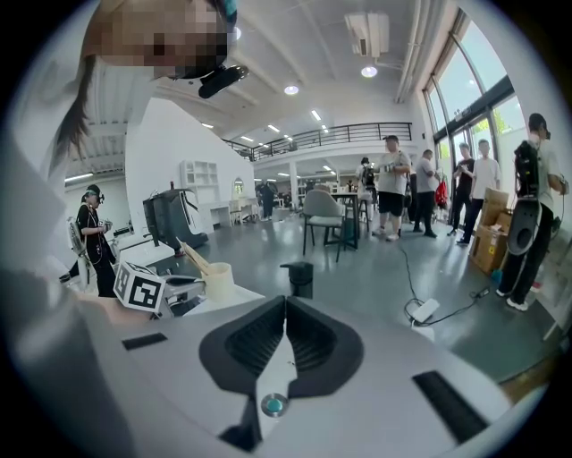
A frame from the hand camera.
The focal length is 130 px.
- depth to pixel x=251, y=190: 4.99 m.
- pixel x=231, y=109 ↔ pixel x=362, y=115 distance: 6.66 m.
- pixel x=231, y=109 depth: 5.57 m.
